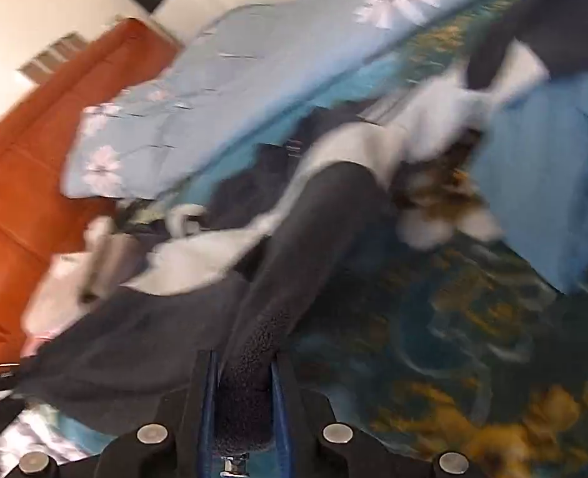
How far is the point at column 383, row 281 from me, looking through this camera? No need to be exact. 27 centimetres
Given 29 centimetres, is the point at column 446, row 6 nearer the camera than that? no
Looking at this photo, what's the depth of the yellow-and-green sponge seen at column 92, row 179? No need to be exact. I'd need a view that shows the yellow-and-green sponge, and this one doesn't.
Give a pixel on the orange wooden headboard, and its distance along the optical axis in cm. column 3, row 220, 96 centimetres
